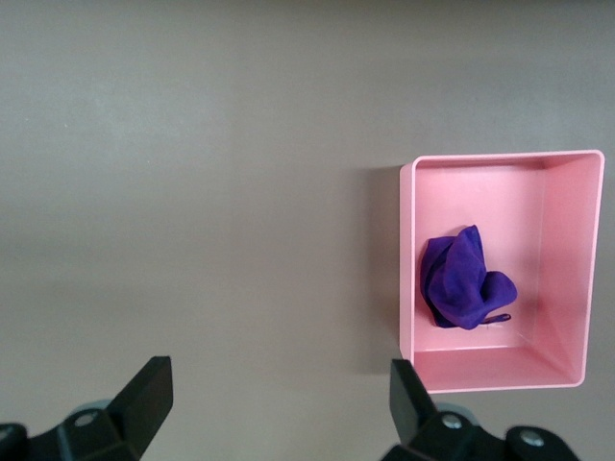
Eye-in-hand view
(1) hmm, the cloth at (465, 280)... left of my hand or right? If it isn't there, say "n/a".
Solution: Right.
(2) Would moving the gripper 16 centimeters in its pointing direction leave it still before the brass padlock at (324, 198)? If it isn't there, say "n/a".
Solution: n/a
